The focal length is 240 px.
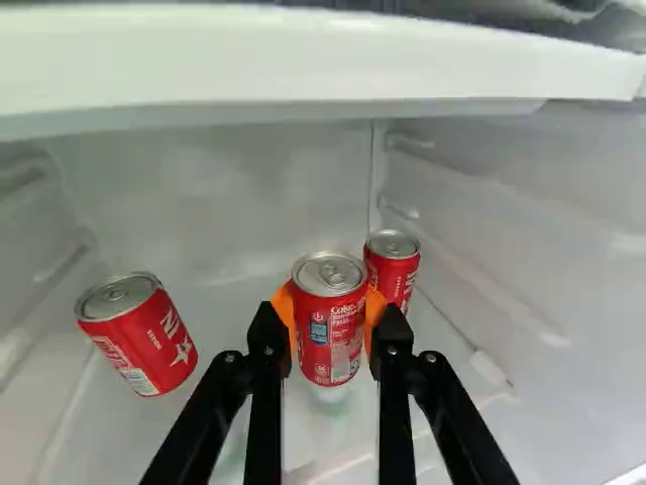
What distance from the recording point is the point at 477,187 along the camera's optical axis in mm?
216

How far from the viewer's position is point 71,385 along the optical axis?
21.2 cm

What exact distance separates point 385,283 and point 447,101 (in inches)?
7.25

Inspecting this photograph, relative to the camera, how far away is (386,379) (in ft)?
0.37

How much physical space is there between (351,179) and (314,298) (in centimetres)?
25.2

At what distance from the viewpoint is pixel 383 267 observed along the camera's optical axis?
9.15 inches

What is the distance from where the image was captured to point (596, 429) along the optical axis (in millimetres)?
162

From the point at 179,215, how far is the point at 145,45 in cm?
30.9

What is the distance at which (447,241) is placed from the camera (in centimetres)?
26.5

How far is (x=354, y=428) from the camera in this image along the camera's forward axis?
0.703ft

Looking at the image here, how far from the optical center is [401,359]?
123mm

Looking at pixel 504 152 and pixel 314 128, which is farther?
pixel 314 128

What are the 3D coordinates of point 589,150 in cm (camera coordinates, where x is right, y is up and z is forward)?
(15.4, 6.2, 13.9)

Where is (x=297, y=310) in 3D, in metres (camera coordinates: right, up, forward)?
(-0.025, -0.040, 0.166)

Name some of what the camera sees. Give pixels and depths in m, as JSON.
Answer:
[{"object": "red can", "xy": [330, 340], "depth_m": 0.170}, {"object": "white ledge", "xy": [302, 62], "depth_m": 0.052}]

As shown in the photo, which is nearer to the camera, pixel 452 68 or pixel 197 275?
pixel 452 68

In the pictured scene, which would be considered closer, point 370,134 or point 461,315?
point 461,315

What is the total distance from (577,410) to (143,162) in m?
0.46
